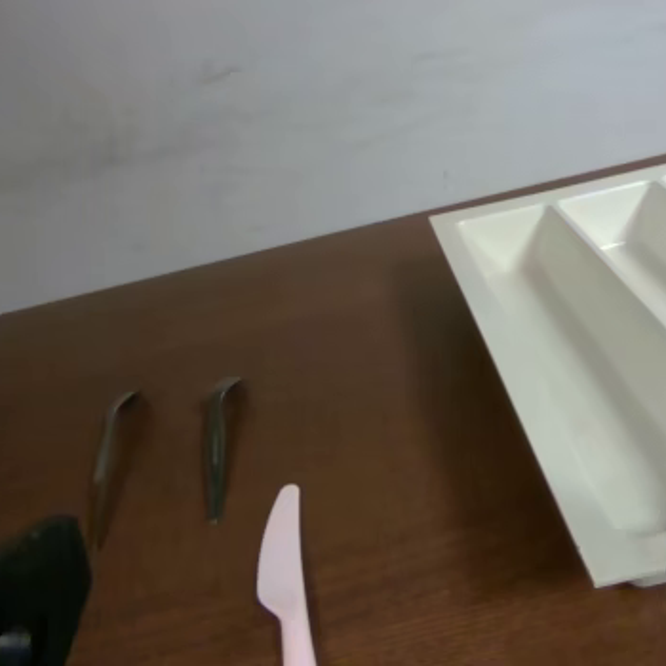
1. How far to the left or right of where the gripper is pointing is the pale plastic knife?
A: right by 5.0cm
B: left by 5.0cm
B
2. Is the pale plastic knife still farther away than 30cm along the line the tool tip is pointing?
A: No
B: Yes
A
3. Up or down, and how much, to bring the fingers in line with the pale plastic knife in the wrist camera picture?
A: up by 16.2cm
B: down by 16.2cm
B
